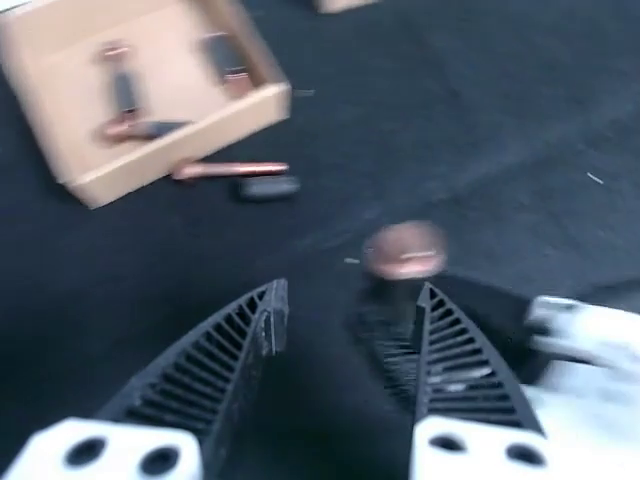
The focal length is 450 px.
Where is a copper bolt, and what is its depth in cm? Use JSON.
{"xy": [190, 170], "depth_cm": 31.2}
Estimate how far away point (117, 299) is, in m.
0.300
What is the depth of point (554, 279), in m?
0.320
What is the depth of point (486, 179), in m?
0.342
